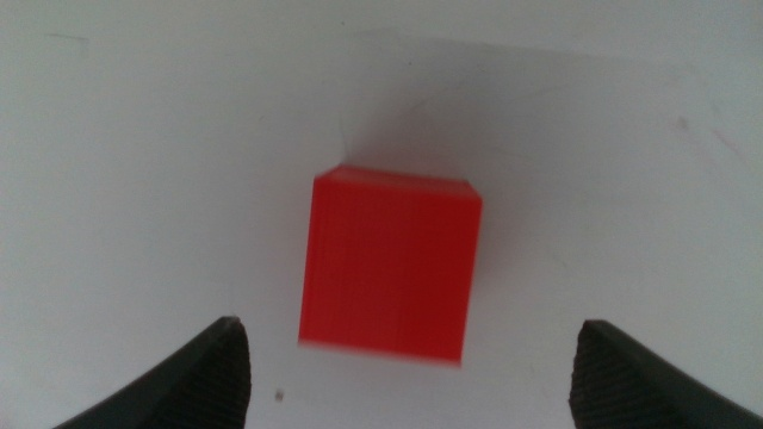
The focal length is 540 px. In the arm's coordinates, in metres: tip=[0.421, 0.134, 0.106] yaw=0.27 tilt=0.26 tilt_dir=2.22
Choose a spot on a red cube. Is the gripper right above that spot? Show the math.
Red cube: at (391, 265)
Where the gripper would land: (418, 300)
Error right in the image: about -0.008 m
Error up in the image: about 0.011 m
Image right, in the arm's axes = (cos(yaw), sin(yaw)) = (cos(0.27), sin(0.27)) = (0.964, 0.267)
Image up, in the arm's axes = (-sin(yaw), cos(yaw)) = (-0.267, 0.964)
Move = error right * image right + error up * image up = -0.008 * (0.964, 0.267) + 0.011 * (-0.267, 0.964) = (-0.011, 0.008) m
New position = tip + move = (0.421, 0.134) + (-0.011, 0.008) = (0.410, 0.142) m
Distance to move = sqrt((-0.011)^2 + 0.008^2) = 0.014 m
Lined up (within 0.02 m)? 0.014 < 0.02, so yes
